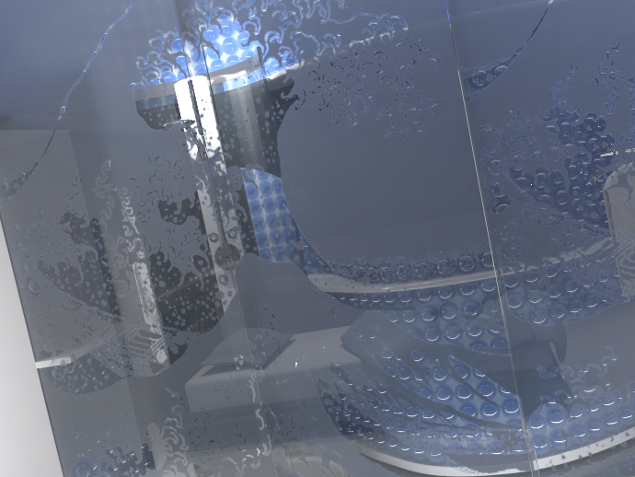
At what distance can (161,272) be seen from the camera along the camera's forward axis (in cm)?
355

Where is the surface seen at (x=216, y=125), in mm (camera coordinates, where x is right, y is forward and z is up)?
(-422, 3405, 470)

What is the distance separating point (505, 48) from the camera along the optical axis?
317 centimetres

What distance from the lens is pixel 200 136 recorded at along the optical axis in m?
3.45

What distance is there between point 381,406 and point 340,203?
2.85ft

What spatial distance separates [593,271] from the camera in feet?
10.6

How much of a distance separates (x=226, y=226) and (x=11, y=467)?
162 centimetres

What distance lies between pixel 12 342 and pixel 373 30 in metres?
2.15

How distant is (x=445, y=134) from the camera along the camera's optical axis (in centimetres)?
326

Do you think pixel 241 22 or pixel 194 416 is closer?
pixel 241 22

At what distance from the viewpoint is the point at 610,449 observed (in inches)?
129

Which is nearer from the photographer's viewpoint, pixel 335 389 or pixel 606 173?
pixel 606 173

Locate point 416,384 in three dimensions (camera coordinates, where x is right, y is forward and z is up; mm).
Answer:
(409, 3402, -606)

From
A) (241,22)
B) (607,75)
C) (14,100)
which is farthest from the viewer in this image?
(14,100)

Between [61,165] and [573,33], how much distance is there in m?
2.17

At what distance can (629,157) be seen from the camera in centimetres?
315

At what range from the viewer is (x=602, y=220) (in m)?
3.19

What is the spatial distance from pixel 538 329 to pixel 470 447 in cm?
57

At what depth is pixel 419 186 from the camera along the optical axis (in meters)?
3.30

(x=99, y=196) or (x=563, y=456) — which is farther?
(x=99, y=196)

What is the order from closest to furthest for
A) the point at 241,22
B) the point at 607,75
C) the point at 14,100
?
1. the point at 607,75
2. the point at 241,22
3. the point at 14,100

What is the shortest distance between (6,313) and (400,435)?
1881mm

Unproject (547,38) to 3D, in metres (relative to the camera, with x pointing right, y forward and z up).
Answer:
(0.85, 3.14, 0.75)
